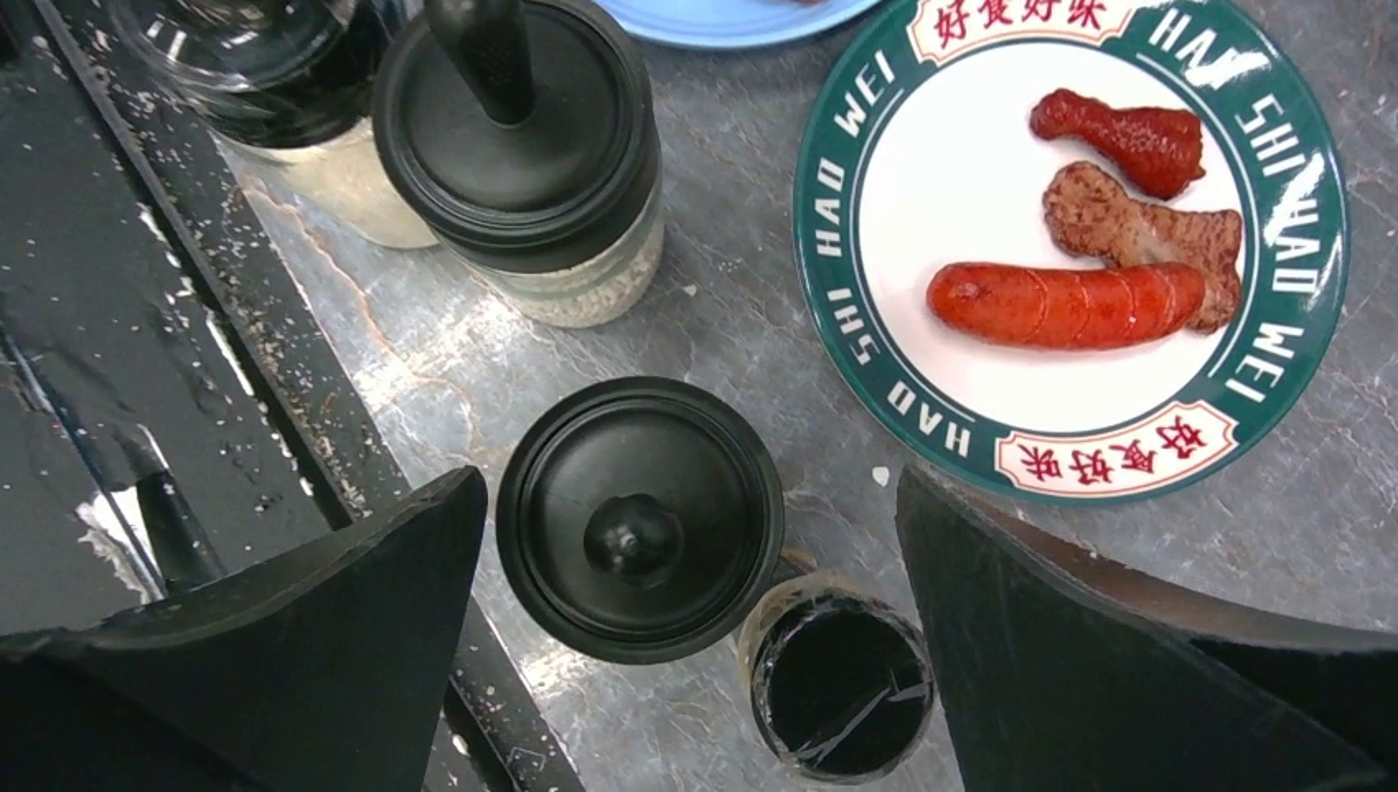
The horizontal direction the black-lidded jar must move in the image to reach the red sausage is right.
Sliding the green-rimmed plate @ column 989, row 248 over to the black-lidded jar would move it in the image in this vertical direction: down.
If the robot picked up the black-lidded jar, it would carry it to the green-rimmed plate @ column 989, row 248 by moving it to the right in the frame.
